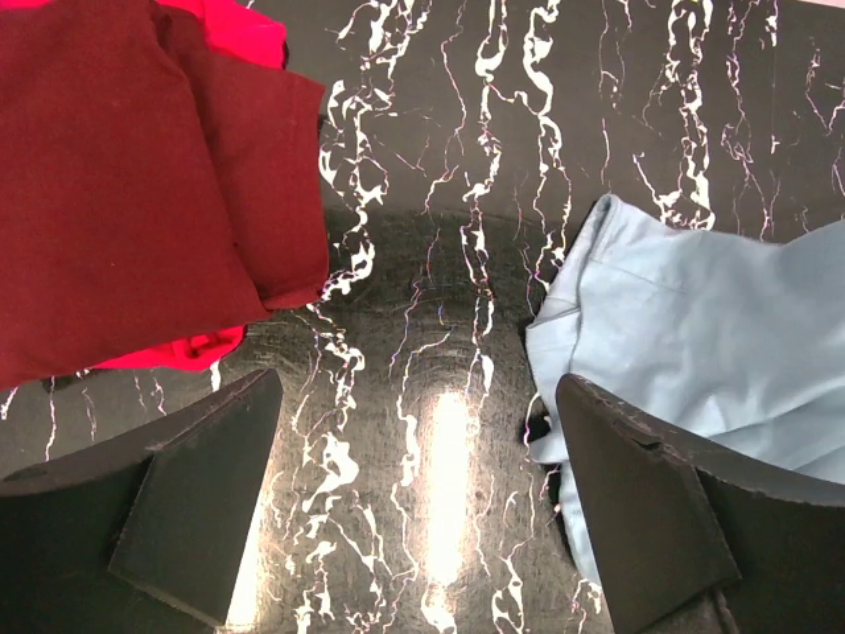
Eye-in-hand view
Does the cloth near <122, 241> appear on the left or right relative to the tool tip? Reply in plain English.

Aligning the TCP with the cloth near <122, 241> requires a shift to the left.

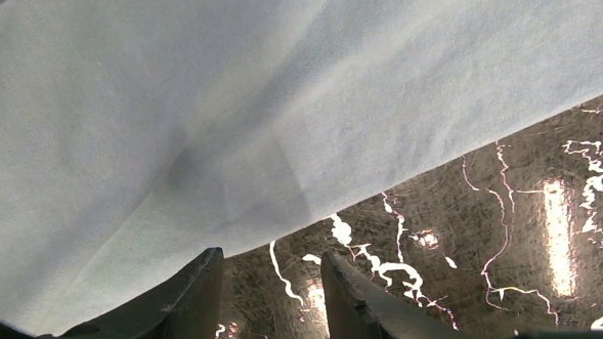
Does the cloth near <151, 111> appear on the left or right relative to the tool tip? Reply in plain English.

Aligning the TCP with the cloth near <151, 111> requires a shift to the left.

